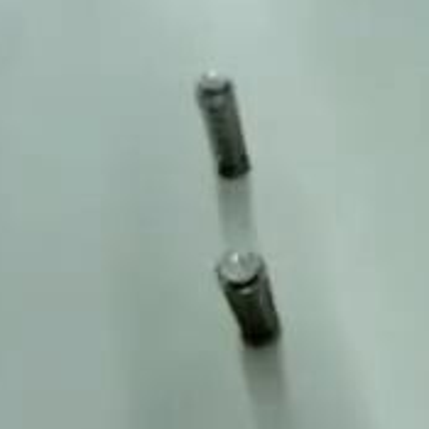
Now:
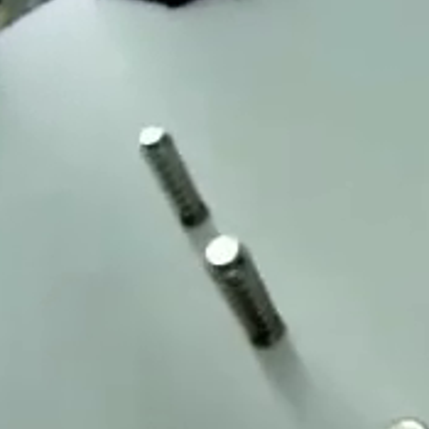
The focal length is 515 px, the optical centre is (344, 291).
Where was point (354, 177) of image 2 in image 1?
[414, 192]
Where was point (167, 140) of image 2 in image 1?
[228, 89]
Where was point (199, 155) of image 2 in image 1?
[266, 98]
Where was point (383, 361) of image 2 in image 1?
[367, 408]
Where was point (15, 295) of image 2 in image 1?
[30, 179]
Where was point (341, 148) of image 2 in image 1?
[414, 152]
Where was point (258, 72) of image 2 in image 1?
[360, 25]
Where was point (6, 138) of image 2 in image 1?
out of view
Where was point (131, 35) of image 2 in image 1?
out of view
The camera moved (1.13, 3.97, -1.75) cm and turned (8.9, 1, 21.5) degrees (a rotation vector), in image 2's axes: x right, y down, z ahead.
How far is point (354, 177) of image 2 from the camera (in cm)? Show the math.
Match in image 1: (414, 192)
Lens distortion: small
Corrected for the turn = (414, 192) rotated by (-8.9, -1, -21.5) degrees = (378, 255)
Parallax in y = 255 - 177 = 78 px
Pixels from centre = 255 - 291 = -36 px
Depth = (focal length · move down - pixels from centre · move ahead) / parallax = (515 · 3.97 - (-36) · (-1.75)) / 78 = (2044.55 - 63) / 78 = 1981.55 / 78 = 25.4 cm
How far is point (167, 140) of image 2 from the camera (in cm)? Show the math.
Match in image 1: (228, 89)
Lens distortion: too large to triangulate
Estimated depth ≈ 21.3 cm
